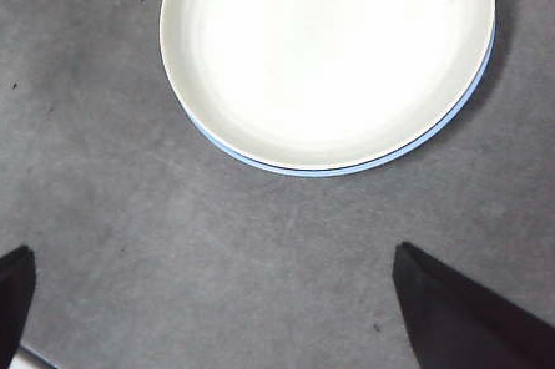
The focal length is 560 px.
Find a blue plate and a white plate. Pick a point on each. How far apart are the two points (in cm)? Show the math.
Blue plate: pixel (343, 170), depth ≈ 32.4 cm
White plate: pixel (329, 11), depth ≈ 38.1 cm
Offset across the image ≈ 10.3 cm
Depth offset = 38.1 − 32.4 = 5.7 cm
Distance = √(offset across the image² + depth offset²) = √(10.3² + 5.7²) = 11.8 cm
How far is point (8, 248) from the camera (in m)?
0.393
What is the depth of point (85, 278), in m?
0.367
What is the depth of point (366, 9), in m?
0.374
